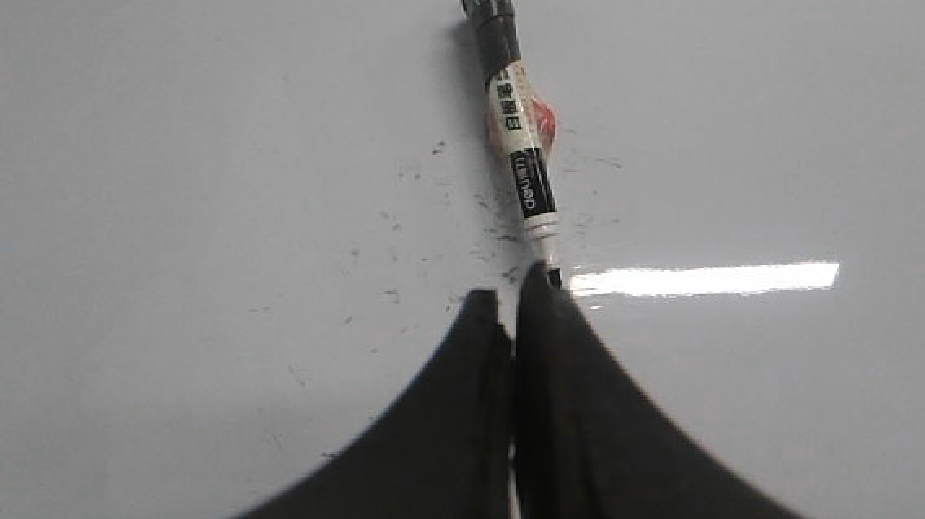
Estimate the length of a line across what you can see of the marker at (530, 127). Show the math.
Actual size: about 2.9 cm
Opposite edges: (493, 138), (554, 121)
Size in the image = sqrt((554 - 493)^2 + (138 - 121)^2) = 63 px
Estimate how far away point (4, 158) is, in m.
0.350
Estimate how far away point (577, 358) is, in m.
0.099
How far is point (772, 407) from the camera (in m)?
0.333
